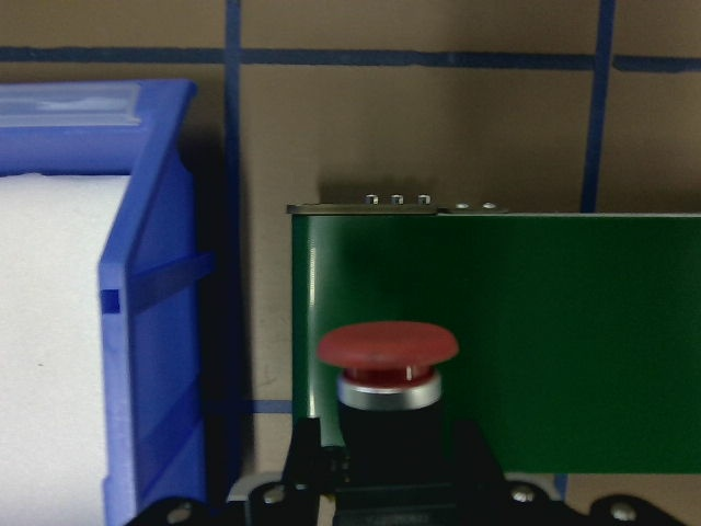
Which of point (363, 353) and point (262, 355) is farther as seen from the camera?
point (262, 355)

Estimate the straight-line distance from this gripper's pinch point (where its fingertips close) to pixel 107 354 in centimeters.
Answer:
13.1

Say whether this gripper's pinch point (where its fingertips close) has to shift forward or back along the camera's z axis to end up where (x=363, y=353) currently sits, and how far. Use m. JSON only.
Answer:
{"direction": "back", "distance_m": 0.019}

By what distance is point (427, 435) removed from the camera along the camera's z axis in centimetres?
14.0

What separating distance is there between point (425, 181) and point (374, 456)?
23.4 cm

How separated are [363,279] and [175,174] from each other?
0.127 meters

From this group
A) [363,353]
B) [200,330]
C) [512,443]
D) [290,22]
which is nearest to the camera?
[363,353]

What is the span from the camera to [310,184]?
34.2 centimetres

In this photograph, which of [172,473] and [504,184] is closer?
[172,473]

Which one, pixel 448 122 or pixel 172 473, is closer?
pixel 172 473

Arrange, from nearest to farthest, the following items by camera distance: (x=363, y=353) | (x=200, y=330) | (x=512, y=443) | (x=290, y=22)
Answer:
(x=363, y=353) < (x=512, y=443) < (x=290, y=22) < (x=200, y=330)

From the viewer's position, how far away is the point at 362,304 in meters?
0.282

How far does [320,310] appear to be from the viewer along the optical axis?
0.928ft

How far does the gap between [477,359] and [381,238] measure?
8.8 cm

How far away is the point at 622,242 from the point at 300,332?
184 mm

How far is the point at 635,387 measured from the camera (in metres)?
0.288

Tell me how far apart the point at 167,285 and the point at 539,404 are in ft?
0.706

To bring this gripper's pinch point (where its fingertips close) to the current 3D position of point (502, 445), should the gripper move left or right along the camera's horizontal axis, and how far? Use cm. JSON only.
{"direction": "right", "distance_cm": 7.4}

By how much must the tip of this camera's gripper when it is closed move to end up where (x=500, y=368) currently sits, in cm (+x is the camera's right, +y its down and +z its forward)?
(7.0, 0.1, 12.7)

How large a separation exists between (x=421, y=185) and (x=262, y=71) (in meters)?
0.128

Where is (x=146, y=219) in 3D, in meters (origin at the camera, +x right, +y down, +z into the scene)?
(-0.094, -0.021, 0.231)

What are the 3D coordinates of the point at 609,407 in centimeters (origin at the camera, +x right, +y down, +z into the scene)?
(14.7, 8.1, 29.0)

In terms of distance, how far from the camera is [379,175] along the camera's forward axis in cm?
34.1

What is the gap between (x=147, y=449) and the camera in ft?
0.838

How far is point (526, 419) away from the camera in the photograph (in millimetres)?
292

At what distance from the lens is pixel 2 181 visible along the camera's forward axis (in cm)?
31.3

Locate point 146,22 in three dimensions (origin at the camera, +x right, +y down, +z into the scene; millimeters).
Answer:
(-134, -157, 328)
